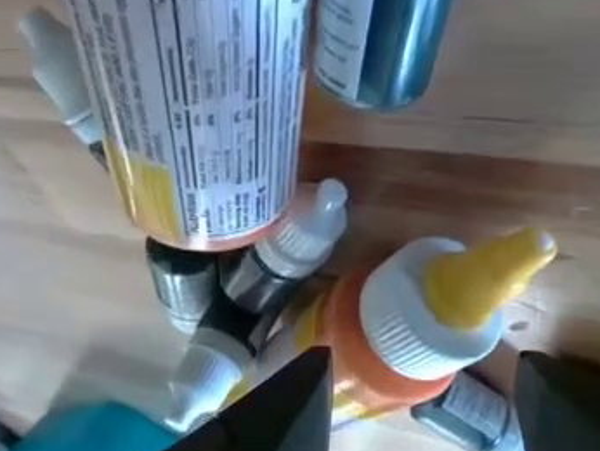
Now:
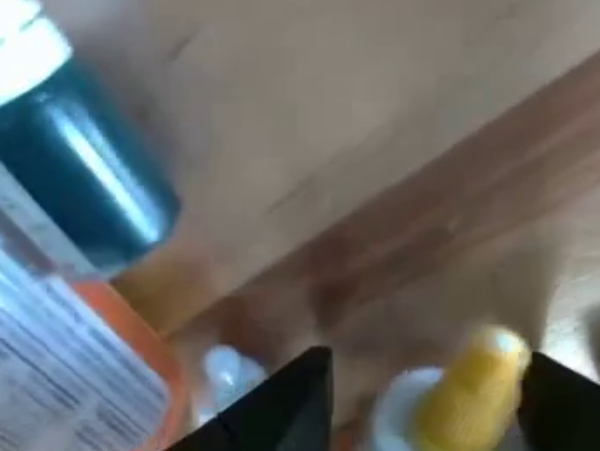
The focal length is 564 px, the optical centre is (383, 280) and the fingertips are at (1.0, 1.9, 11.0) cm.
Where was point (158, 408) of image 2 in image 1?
[283, 204]
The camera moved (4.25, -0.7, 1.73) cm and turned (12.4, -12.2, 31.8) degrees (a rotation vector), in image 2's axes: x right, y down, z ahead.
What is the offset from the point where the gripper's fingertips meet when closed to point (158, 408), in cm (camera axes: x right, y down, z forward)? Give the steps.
Match in image 1: (283, 204)
Lens distortion: small
Without the rotation = (283, 204) rotated by (-12.4, 12.2, -31.8) degrees = (407, 352)
Disparity in x = 407 − 158 = 249 px
Pixels from centre = 407 − 383 = 24 px
Depth = (focal length × move right − pixels from centre × move ahead) ÷ disparity = (564 × 4.25 − 24 × 1.73) ÷ 249 = (2397 − 41.52) ÷ 249 = 2355.48 ÷ 249 = 9.5 cm
Right of the camera = (x − centre x) × depth ÷ focal length = (158 − 383) × 9.5 ÷ 564 = -3.8 cm
Down from the camera = (y − centre y) × depth ÷ focal length = (408 − 280) × 9.5 ÷ 564 = 2.2 cm
Offset = (right, down, depth) − fingertips = (-3.8, 2.2, 9.5) − (1.0, 1.9, 11.0) = (-4.8, 0.3, -1.5) cm
Between the fingers? maybe
